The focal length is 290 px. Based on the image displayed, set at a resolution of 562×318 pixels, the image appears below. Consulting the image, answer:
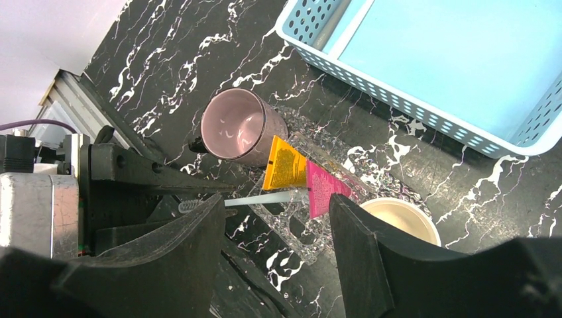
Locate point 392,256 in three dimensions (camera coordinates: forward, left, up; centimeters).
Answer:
(6.9, -2.6, -2.3)

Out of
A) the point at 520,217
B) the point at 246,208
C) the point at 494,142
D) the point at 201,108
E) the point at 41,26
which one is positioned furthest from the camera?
the point at 41,26

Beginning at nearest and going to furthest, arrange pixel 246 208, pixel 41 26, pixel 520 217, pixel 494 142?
pixel 494 142, pixel 520 217, pixel 246 208, pixel 41 26

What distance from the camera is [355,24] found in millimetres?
387

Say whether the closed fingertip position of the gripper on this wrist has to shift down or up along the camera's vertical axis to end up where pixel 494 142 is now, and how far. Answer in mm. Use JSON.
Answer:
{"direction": "up", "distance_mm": 34}

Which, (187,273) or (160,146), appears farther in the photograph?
(160,146)

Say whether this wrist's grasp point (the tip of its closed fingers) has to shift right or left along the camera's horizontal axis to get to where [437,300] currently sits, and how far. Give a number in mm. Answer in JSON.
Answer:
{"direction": "right", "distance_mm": 37}

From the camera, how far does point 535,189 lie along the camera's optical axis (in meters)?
0.293

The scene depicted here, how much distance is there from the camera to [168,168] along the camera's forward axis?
21.0 cm

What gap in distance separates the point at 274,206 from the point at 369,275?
31.8cm

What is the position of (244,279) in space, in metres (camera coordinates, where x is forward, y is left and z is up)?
(0.405, 0.052, -0.167)

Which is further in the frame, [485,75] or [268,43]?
[268,43]

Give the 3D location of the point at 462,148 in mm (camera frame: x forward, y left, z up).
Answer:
(323, -206, 16)

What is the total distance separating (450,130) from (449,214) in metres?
0.093

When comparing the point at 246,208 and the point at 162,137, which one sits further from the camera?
the point at 162,137

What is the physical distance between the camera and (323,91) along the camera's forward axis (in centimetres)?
39.8

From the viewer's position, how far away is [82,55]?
613mm

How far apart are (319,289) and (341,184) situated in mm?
159

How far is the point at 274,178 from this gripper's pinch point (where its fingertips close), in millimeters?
103

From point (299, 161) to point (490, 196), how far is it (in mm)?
211

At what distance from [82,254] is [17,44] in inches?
24.69

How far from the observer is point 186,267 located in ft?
0.285

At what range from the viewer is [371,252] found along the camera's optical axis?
0.272 ft

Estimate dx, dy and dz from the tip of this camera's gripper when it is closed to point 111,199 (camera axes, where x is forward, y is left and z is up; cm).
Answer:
(3.2, 10.0, -0.6)

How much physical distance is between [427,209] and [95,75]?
663 mm

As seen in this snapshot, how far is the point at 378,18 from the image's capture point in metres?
0.379

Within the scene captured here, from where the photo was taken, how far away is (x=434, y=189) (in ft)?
1.077
